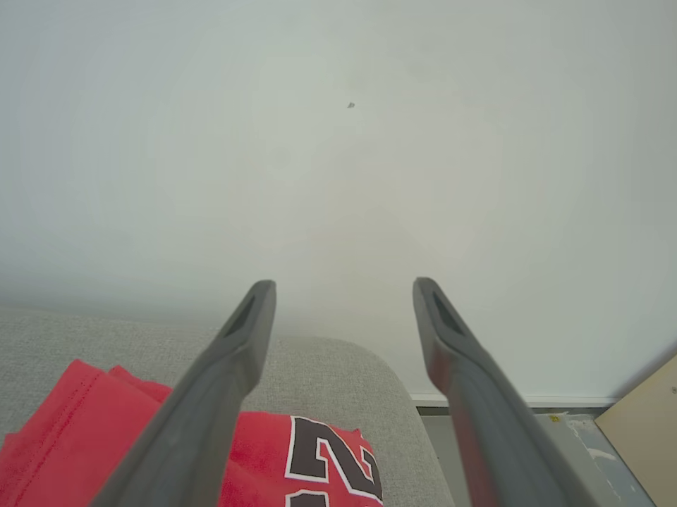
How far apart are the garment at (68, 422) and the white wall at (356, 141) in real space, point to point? Roughly 0.324 meters in a straight line.
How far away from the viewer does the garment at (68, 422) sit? Depth: 0.178 meters.
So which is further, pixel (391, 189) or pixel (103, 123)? Pixel (391, 189) is the farther one.
